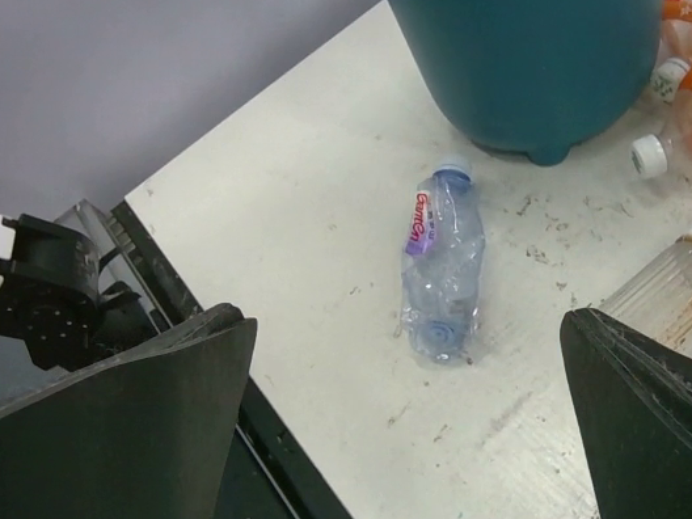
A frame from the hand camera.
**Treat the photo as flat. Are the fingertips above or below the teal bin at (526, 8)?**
below

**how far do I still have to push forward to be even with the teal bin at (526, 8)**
27.7 centimetres

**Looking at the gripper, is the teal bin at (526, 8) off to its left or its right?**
right

